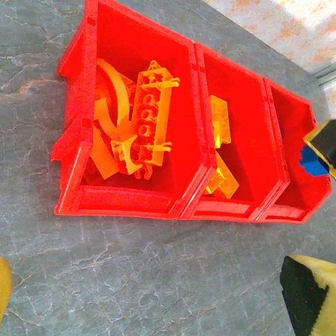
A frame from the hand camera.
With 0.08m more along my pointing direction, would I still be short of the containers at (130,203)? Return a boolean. True
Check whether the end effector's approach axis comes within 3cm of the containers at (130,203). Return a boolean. False
